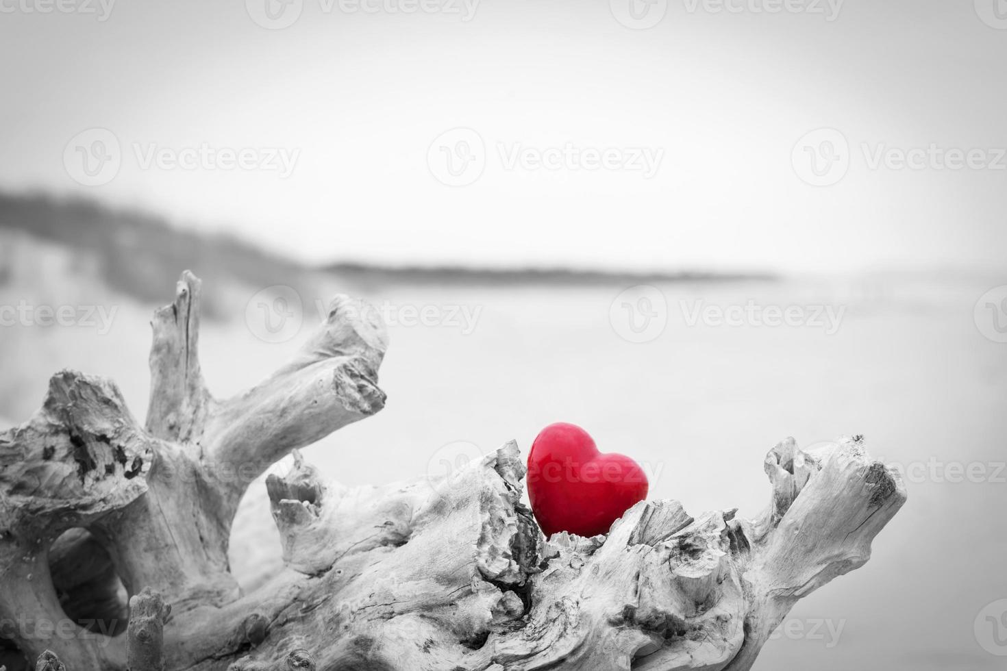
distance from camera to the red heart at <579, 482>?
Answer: 51.9 centimetres or so.
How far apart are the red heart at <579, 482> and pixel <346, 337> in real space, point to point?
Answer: ~12.2 centimetres
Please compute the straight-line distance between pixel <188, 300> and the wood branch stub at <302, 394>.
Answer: It comes to 8.0 centimetres.
